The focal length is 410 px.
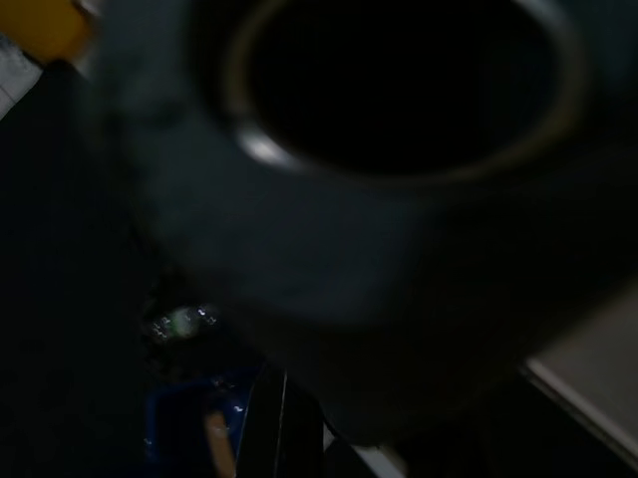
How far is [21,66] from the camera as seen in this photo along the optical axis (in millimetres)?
1127

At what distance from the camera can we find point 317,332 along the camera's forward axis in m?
0.06

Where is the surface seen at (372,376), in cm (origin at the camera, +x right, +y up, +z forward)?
(0.8, -2.2, 6.2)

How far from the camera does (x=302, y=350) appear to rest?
0.07m

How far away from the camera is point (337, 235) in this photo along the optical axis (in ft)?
0.23

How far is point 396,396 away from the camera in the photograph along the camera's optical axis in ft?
0.21

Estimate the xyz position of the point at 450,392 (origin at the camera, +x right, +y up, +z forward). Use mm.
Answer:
(21, -25, 64)

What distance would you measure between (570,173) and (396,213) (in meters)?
0.03

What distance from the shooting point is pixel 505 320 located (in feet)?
0.20

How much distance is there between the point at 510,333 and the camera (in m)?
0.06

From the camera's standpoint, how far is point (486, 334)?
61mm

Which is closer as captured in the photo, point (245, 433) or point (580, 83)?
point (580, 83)

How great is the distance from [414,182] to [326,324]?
25 mm

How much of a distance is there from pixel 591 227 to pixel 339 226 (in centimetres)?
6.2

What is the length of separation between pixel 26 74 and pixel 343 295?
1.40 m

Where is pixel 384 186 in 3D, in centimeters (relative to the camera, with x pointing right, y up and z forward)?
(1.0, 0.7, 6.3)

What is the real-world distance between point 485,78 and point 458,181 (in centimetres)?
1.5

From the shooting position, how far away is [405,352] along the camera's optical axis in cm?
6.2
